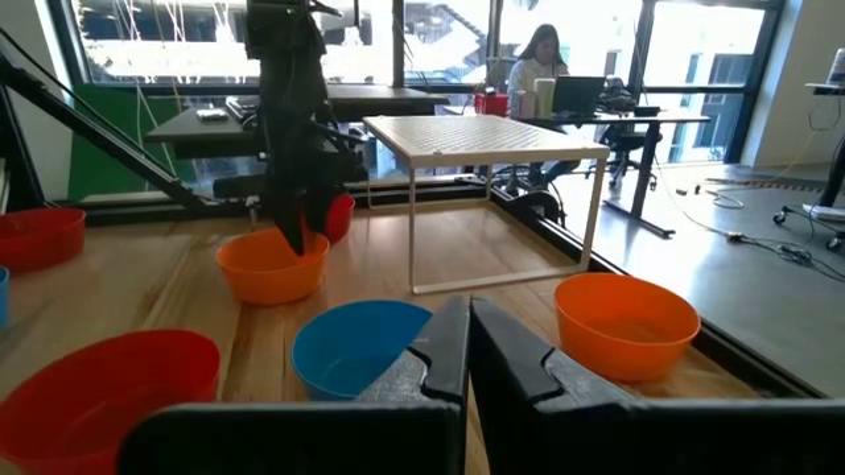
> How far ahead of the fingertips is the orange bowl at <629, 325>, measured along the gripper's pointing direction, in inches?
About 10.5 in.
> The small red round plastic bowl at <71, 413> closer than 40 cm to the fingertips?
Yes.
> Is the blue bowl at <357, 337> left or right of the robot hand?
Left.
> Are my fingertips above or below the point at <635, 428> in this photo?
Above.
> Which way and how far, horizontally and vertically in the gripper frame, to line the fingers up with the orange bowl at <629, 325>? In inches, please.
Right by 7.0 in, then down by 6.5 in.
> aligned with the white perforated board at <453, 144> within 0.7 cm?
No.
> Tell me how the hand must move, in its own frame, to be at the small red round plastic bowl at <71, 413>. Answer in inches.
Left by 10.2 in, then down by 6.3 in, then forward by 5.6 in.
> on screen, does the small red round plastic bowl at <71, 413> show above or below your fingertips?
Below.
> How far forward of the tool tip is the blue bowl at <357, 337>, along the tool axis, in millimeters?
About 226 mm.
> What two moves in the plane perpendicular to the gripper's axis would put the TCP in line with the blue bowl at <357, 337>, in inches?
Left by 2.9 in, then down by 6.0 in.
